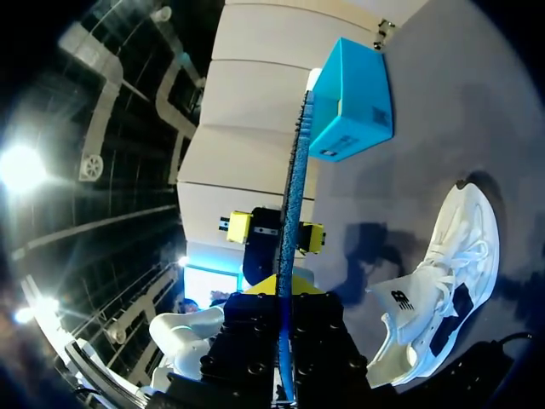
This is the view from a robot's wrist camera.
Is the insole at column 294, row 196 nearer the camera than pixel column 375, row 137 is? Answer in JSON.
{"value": true}
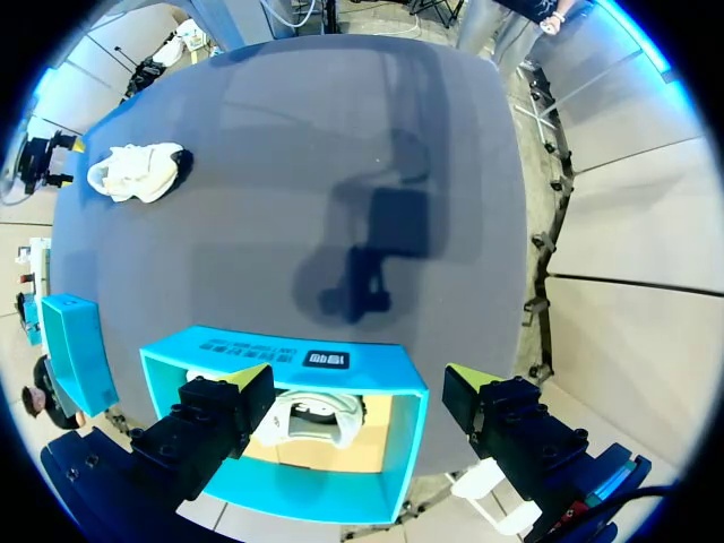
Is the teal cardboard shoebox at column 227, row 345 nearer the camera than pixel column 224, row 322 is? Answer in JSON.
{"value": true}
